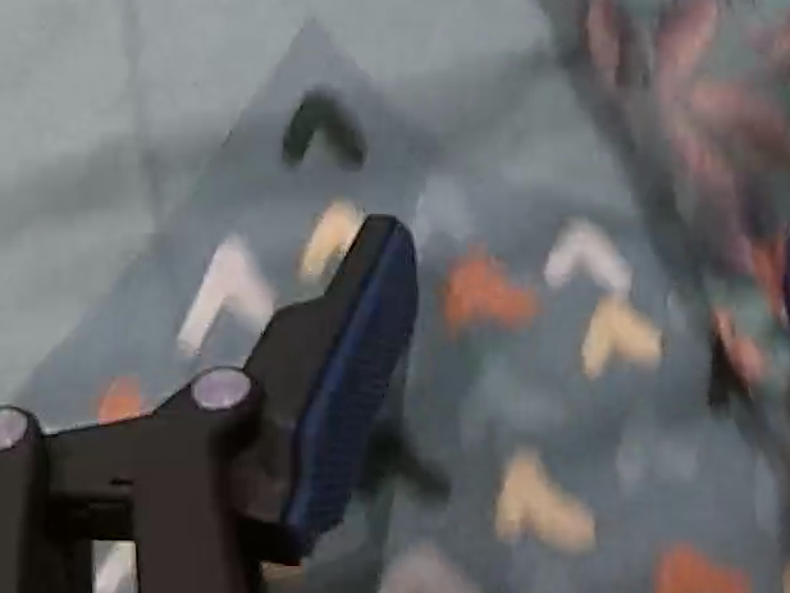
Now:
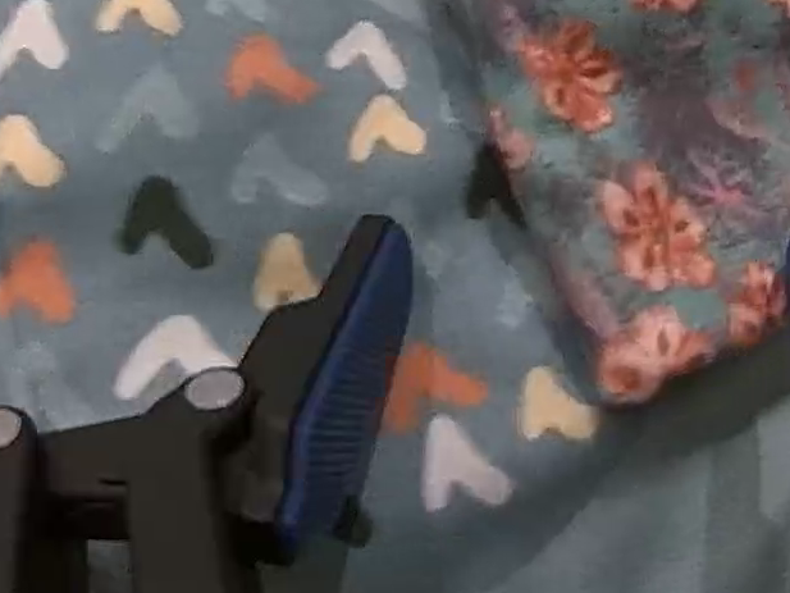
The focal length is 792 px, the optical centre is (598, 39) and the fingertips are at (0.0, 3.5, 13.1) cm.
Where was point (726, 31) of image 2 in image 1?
out of view
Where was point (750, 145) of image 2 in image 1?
out of view
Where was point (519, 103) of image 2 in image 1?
[750, 313]
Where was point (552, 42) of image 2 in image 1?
[775, 244]
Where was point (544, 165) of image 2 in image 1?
[779, 369]
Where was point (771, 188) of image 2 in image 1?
out of view
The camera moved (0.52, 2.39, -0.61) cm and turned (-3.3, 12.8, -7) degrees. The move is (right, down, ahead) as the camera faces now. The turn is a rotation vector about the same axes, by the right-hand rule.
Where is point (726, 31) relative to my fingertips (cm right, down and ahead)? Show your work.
Match in image 1: out of view, so can't triangulate
Depth by eye ≈ 14.5 cm
Right of the camera = (x - centre x) * depth / focal length = (726 - 598) * 14.5 / 792 = 2.3 cm
Down from the camera = (y - centre y) * depth / focal length = (31 - 39) * 14.5 / 792 = -0.1 cm
From the fingertips = (right, down, depth) - fingertips = (2.3, -0.1, 14.5) - (0.0, 3.5, 13.1) = (2.3, -3.6, 1.4) cm
Between the fingers? no
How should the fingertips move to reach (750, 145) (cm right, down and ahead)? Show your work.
Match in image 1: out of view, so can't triangulate
Depth by eye ≈ 14.2 cm
Right of the camera = (x - centre x) * depth / focal length = (750 - 598) * 14.2 / 792 = 2.7 cm
Down from the camera = (y - centre y) * depth / focal length = (145 - 39) * 14.2 / 792 = 1.9 cm
From the fingertips = (right, down, depth) - fingertips = (2.7, 1.9, 14.2) - (0.0, 3.5, 13.1) = (2.7, -1.6, 1.1) cm
Between the fingers? maybe
